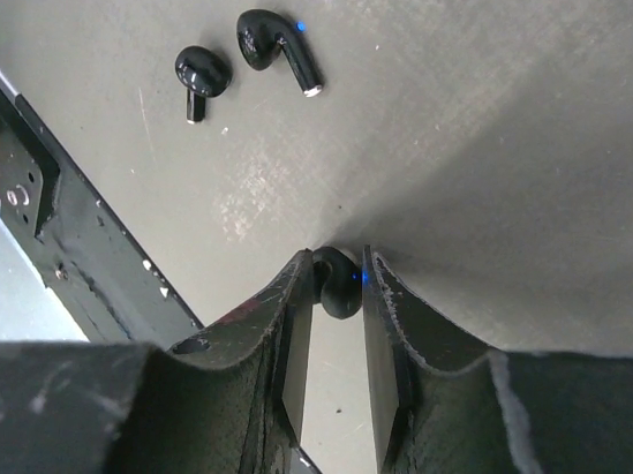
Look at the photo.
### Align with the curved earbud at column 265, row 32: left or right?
left

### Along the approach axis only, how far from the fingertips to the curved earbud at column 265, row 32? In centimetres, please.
4.4 cm

